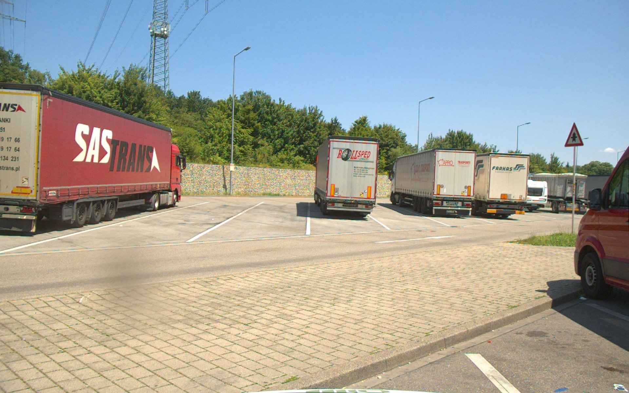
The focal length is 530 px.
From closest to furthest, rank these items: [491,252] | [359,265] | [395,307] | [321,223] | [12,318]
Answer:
[12,318]
[395,307]
[359,265]
[491,252]
[321,223]

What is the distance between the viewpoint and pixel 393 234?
19461mm

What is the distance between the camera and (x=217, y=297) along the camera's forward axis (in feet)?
22.6

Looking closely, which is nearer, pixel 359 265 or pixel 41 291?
pixel 41 291

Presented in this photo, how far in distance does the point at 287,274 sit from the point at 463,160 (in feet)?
83.2

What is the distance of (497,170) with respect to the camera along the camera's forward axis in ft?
109

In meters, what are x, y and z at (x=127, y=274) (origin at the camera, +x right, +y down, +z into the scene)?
(-3.29, 1.33, 9.06)

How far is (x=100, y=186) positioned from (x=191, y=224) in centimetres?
356

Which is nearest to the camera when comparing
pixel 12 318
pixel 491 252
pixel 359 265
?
pixel 12 318

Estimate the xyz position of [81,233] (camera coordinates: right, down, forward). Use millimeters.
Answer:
(-7281, 1168, 16137)

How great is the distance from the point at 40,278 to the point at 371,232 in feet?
44.6

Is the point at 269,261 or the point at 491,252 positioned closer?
the point at 269,261

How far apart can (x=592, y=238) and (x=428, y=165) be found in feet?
83.9

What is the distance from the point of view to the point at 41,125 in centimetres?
1450

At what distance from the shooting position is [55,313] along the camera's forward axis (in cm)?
573

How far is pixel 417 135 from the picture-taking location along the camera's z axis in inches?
2722

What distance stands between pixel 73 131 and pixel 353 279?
39.1 feet

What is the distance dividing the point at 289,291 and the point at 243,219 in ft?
55.4

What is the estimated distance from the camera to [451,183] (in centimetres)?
3210

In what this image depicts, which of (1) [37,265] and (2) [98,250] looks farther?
(2) [98,250]

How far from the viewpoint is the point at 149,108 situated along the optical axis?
148ft

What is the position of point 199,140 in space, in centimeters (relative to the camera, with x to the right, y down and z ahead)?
(-1178, -498, 5194)

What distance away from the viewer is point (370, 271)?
9.37m
